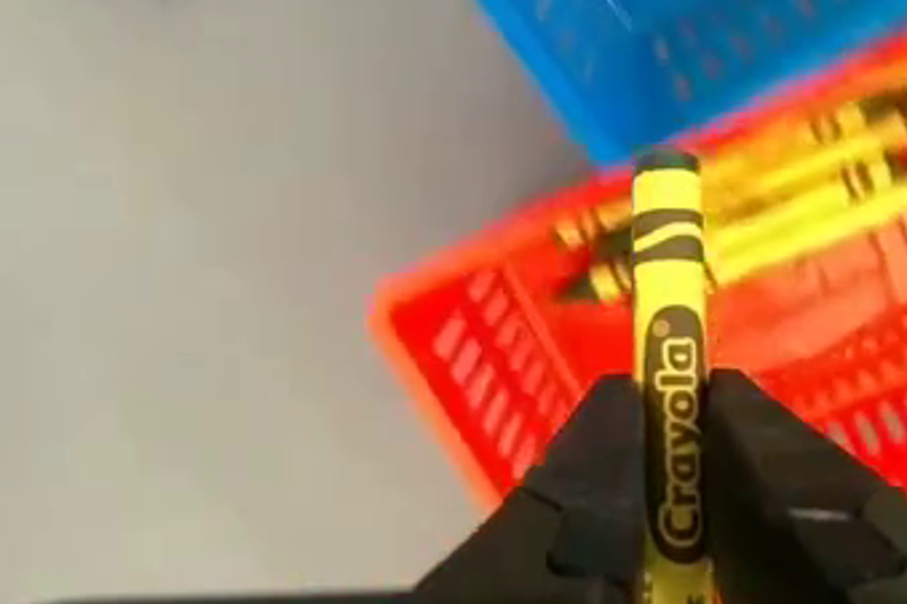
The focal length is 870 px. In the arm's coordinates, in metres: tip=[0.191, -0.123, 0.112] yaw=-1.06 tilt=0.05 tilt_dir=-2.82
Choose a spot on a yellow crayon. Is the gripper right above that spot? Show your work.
Yellow crayon: pixel (664, 391)
Going straight down, the gripper lands at: (632, 162)
Error right in the picture ~ -0.002 m
Error up in the picture ~ 0.009 m (as if seen from straight overhead; perspective puts the point's pixel below the landing spot)
Picture right, in the arm's axes = (cos(yaw), sin(yaw)) = (cos(-1.06), sin(-1.06)) = (0.489, -0.872)
Picture up, in the arm's axes = (-sin(yaw), cos(yaw)) = (0.872, 0.489)
Move = error right * picture right + error up * picture up = -0.002 * (0.489, -0.872) + 0.009 * (0.872, 0.489) = (0.007, 0.006) m
New position = tip + move = (0.191, -0.123) + (0.007, 0.006) = (0.198, -0.117) m
Distance to move = sqrt(0.007**2 + 0.006**2) = 0.009 m
Lined up (within 0.02 m)? 0.009 < 0.02, so yes
